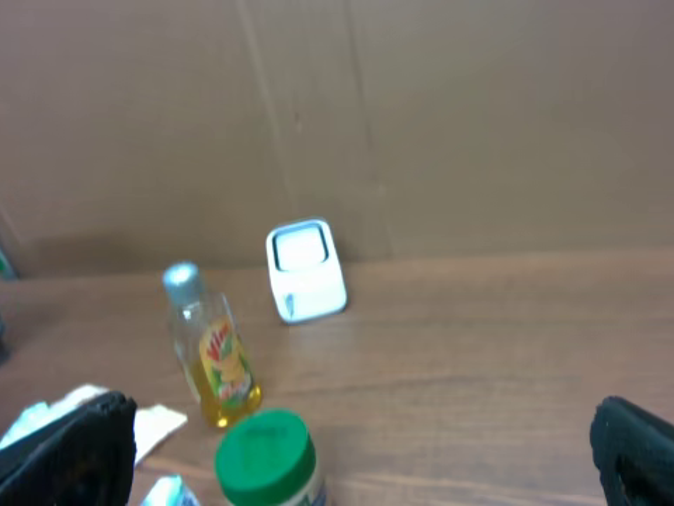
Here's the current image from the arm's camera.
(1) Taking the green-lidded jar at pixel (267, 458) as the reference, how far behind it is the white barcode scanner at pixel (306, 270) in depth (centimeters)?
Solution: ~27.9 cm.
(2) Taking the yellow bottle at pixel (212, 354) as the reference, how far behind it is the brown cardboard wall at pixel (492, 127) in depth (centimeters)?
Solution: ~13.9 cm.
